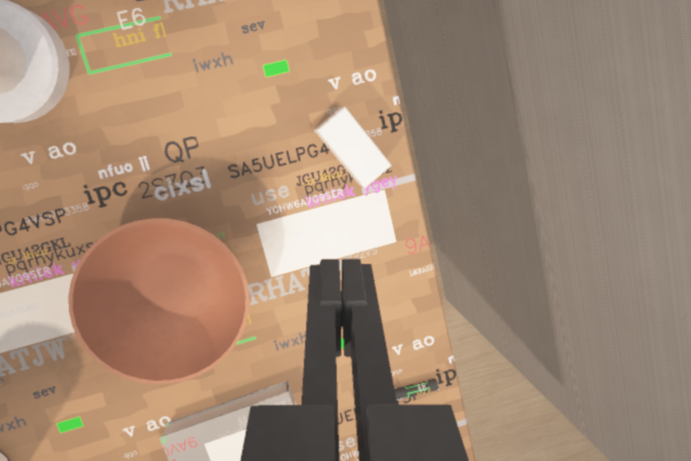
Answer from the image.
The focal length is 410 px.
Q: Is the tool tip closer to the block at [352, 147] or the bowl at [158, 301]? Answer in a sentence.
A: Comparing distances from the fingertips to the block at [352, 147] and to the bowl, the shorter one belongs to the block.
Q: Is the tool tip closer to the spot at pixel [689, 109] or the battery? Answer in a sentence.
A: Comparing distances from the fingertips to the spot at pixel [689, 109] and to the battery, the shorter one belongs to the battery.
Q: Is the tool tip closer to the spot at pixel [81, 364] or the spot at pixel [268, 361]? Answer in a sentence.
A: Comparing distances from the fingertips to the spot at pixel [81, 364] and to the spot at pixel [268, 361], the shorter one belongs to the spot at pixel [268, 361].
